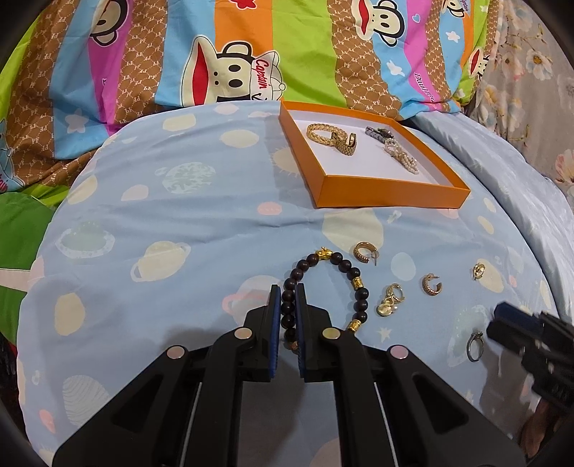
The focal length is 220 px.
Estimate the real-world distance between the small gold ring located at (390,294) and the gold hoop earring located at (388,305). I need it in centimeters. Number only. 0.9
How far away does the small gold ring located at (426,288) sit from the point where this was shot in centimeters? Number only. 13.9
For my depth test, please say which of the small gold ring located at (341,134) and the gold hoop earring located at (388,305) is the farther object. small gold ring
